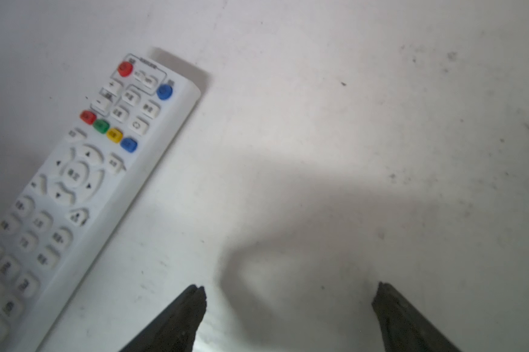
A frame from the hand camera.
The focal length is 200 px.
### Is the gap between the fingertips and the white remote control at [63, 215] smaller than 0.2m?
Yes.

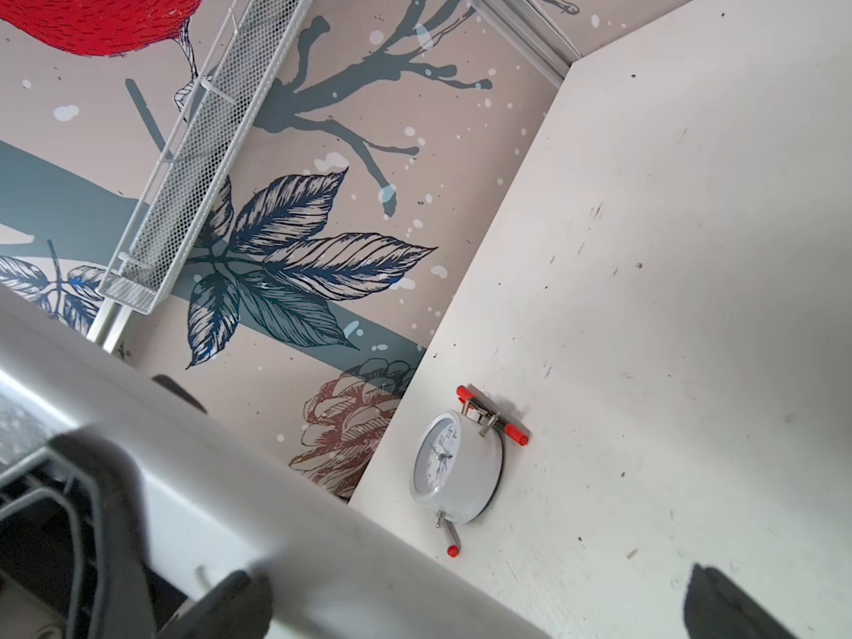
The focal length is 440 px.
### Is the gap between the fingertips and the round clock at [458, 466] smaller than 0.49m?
Yes.

